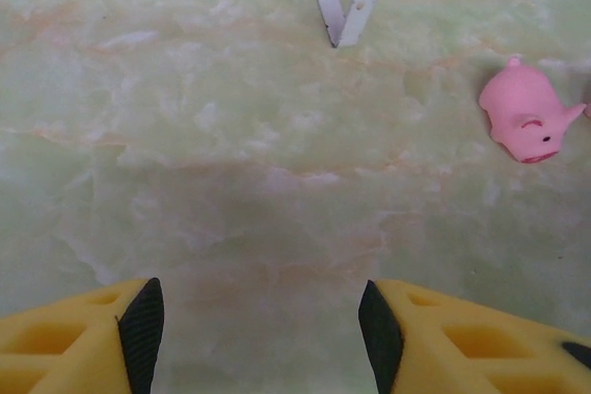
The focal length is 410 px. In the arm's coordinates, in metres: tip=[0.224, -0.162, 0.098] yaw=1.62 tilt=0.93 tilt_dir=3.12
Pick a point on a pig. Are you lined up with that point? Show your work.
Pig: pixel (530, 120)
Going straight down, the gripper lands at: (244, 297)
Gap right in the picture ≈ 0.125 m
Gap up in the picture ≈ 0.074 m
Picture right, in the arm's axes = (cos(yaw), sin(yaw)) = (cos(1.62), sin(1.62)) = (-0.049, 0.999)
Picture up, in the arm's axes = (-sin(yaw), cos(yaw)) = (-0.999, -0.049)
Move = gap right * picture right + gap up * picture up = 0.125 * (-0.049, 0.999) + 0.074 * (-0.999, -0.049) = (-0.080, 0.121) m
Target = tip + move = (0.224, -0.162) + (-0.080, 0.121) = (0.144, -0.041) m
Distance to move = sqrt((-0.080)^2 + 0.121^2) = 0.145 m
Lined up (within 0.02 m)? 0.145 >= 0.02, so no
